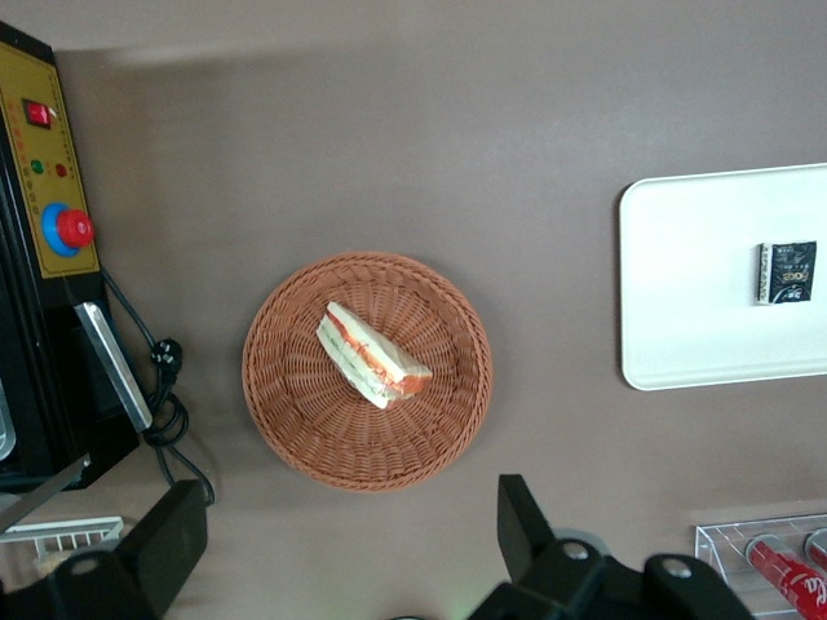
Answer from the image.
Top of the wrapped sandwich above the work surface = 12.8 centimeters.
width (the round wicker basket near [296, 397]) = 28.9 centimeters.
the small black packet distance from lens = 59.9 centimeters.
